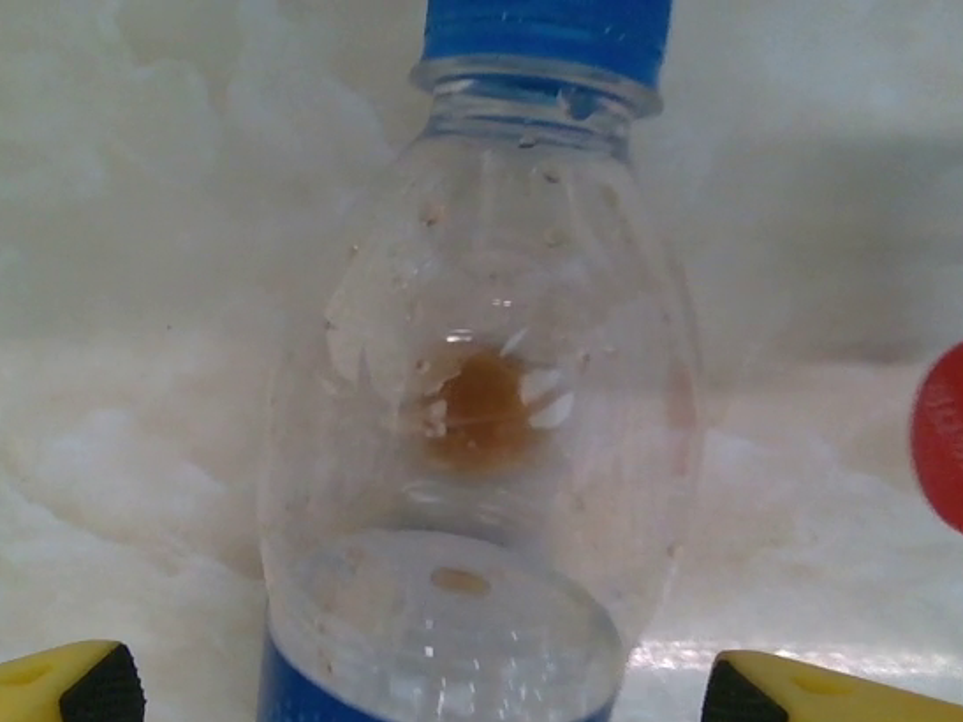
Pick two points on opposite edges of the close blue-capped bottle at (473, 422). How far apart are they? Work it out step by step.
Real size ≈ 8.4 cm
Edges: (269, 415), (700, 431)
Apparent size = √((700 − 269)² + (431 − 415)²) = 431 px
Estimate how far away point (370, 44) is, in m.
0.120
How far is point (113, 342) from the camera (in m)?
0.140
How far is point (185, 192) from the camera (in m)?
0.130
